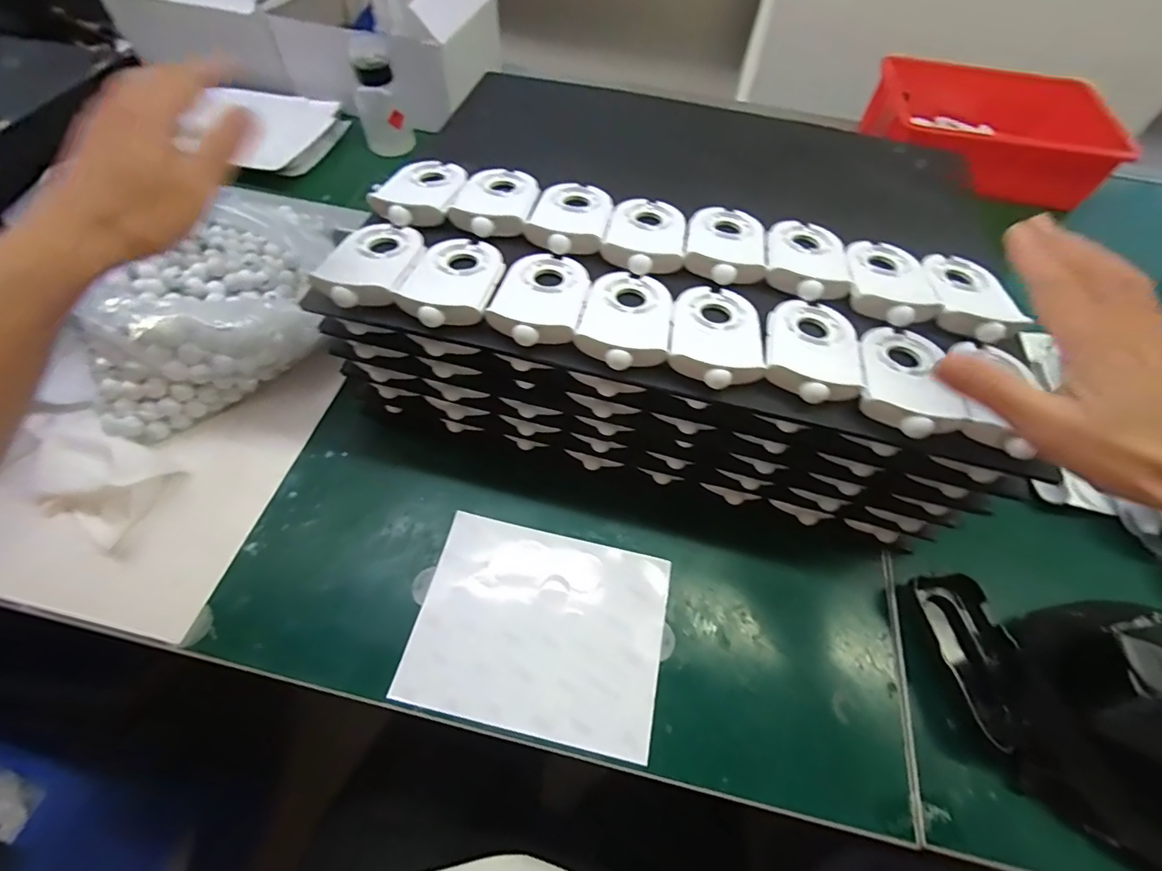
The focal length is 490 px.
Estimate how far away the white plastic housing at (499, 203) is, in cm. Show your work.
Edges: (450, 205), (534, 205)
True size: about 6.4 cm
Size in pixels = 534 - 450 = 84 px
Depth = focal length * true size / size in pixels = 490 * 6.4 / 84 = 37.3 cm
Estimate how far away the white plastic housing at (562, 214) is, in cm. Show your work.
Edges: (524, 225), (606, 225)
True size: about 6.3 cm
Size in pixels = 606 - 524 = 82 px
Depth = focal length * true size / size in pixels = 490 * 6.3 / 82 = 37.6 cm
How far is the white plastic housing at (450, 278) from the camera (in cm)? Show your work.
Edges: (397, 287), (496, 287)
True size: about 6.7 cm
Size in pixels = 496 - 397 = 99 px
Depth = focal length * true size / size in pixels = 490 * 6.7 / 99 = 33.2 cm
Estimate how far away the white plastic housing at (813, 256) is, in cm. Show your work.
Edges: (765, 276), (850, 276)
True size: about 6.1 cm
Size in pixels = 850 - 765 = 85 px
Depth = focal length * true size / size in pixels = 490 * 6.1 / 85 = 35.2 cm
